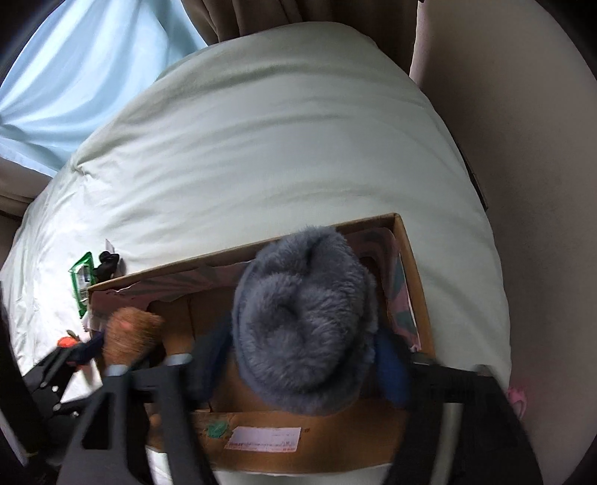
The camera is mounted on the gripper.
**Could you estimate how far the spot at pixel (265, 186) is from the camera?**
0.256 m

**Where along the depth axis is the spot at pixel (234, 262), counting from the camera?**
0.148 m

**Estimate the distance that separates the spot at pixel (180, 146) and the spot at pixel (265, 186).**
0.183 m

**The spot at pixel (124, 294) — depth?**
0.190 m

